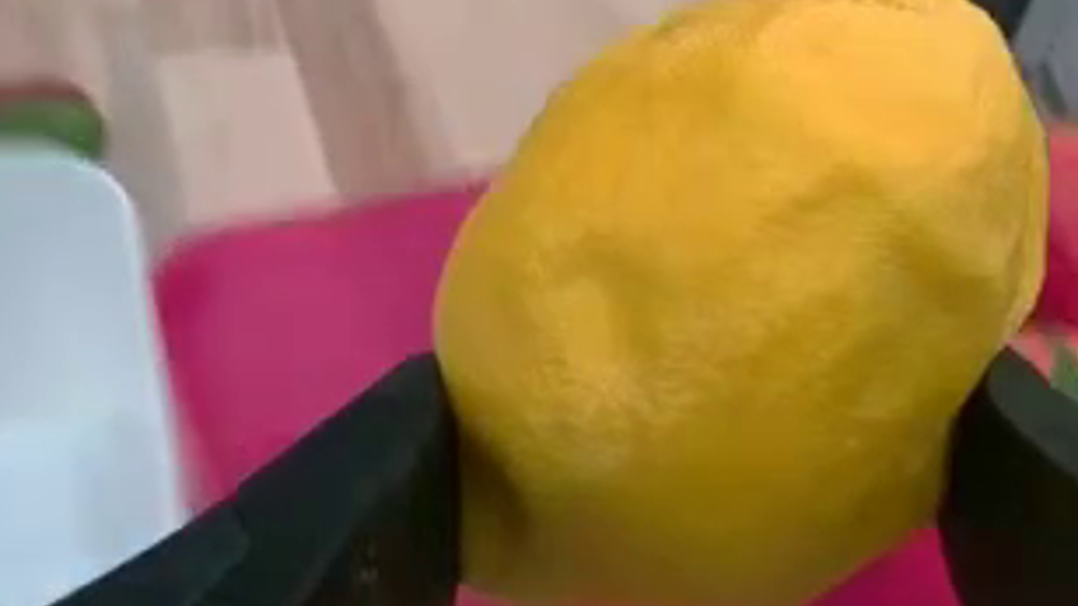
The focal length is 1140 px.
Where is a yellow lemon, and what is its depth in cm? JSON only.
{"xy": [747, 292], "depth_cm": 8.6}
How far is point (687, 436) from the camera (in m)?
0.089
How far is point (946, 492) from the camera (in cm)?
9.9
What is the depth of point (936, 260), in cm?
8.6
